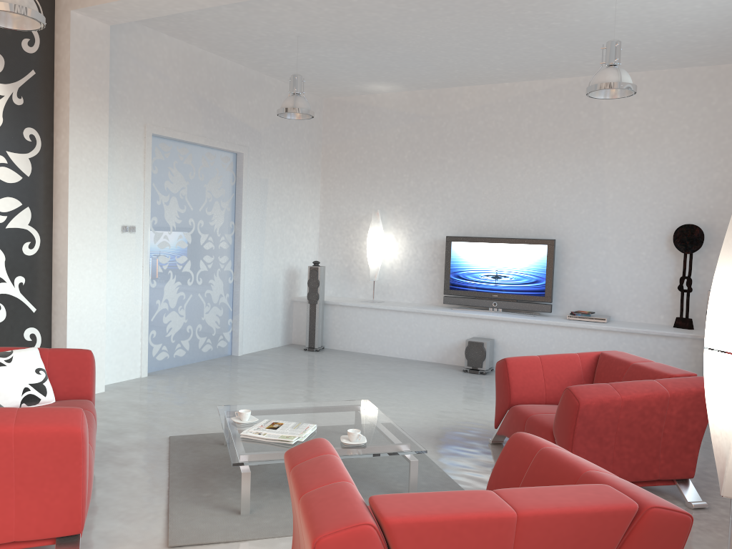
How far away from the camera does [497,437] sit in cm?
467

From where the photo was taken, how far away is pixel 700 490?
394cm

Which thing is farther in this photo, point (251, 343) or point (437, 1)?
point (251, 343)

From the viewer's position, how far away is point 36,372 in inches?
155

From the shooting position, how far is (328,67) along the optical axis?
750cm

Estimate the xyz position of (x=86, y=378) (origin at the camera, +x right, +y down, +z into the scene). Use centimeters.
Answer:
(-182, 68, 414)

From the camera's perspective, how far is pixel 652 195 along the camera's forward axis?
717 centimetres

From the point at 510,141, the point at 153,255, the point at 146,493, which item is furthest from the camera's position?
the point at 510,141

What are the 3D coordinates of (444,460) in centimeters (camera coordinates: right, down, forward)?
(54, 127, 432)

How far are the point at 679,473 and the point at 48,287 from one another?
16.5ft

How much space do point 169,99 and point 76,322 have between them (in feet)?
8.26

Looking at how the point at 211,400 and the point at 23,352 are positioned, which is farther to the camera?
the point at 211,400

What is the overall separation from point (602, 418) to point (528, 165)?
4804 mm

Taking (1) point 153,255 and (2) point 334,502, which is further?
(1) point 153,255

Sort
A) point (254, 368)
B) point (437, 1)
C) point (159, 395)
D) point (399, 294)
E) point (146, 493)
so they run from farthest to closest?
point (399, 294) → point (254, 368) → point (159, 395) → point (437, 1) → point (146, 493)

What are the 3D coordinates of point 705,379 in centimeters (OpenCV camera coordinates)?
(153, 47, 285)

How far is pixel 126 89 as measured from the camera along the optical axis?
609 centimetres

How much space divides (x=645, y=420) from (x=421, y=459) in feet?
4.76

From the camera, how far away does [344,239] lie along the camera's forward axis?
9.07 meters

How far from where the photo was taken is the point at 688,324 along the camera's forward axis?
6.80 metres

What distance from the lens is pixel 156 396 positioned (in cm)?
573

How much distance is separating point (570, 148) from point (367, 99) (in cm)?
288

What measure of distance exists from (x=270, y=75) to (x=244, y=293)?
2756mm
